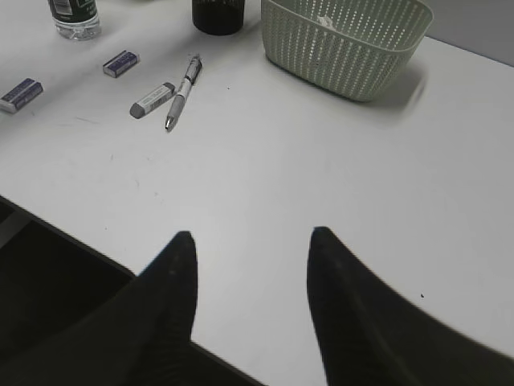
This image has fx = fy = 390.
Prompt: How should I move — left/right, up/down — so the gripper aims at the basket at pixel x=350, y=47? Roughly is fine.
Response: 117 mm right / 21 mm up

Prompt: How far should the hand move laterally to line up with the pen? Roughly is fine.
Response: 70 mm left

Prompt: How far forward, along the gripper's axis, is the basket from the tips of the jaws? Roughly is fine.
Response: 374 mm

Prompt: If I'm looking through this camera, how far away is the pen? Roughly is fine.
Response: 523 mm

